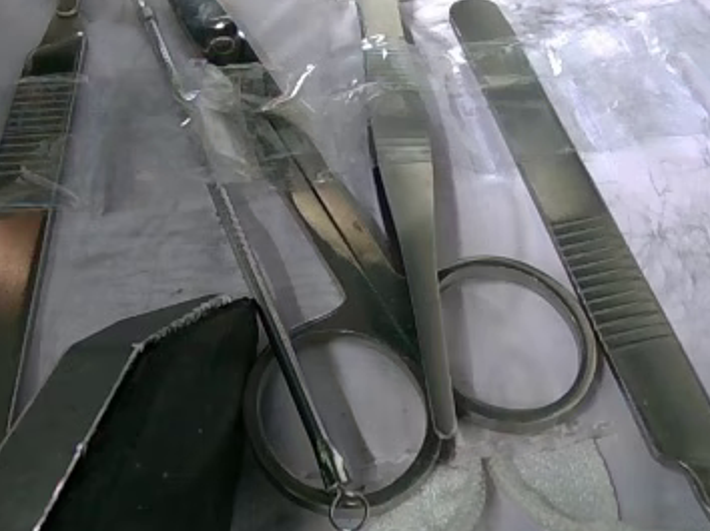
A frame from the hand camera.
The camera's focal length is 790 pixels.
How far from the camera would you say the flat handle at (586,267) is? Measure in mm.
109 mm

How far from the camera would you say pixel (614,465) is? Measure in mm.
89 mm

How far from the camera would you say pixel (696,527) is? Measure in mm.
84 mm

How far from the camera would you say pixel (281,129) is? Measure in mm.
127 mm

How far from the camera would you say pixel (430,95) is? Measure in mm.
134 mm

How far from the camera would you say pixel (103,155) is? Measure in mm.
123 mm

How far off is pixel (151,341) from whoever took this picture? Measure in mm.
79 mm

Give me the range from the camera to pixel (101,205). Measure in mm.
117 mm

